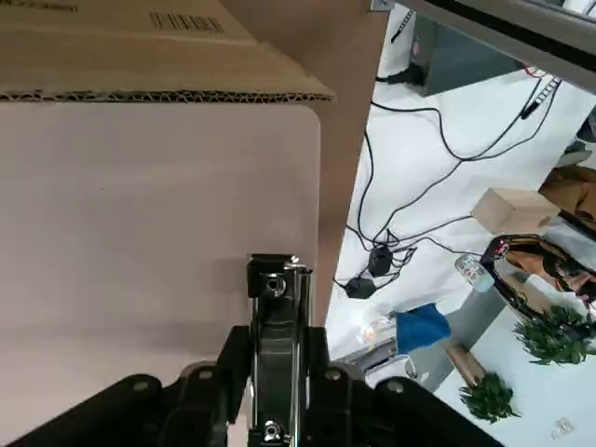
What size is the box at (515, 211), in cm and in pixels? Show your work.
Actual span ≈ 25.7 cm
Opposite edges: (472, 211), (559, 211)
Span in pixels = 559 − 472 = 87 px
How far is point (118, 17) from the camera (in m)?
0.273
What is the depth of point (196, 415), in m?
0.082
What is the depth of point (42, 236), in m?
0.157
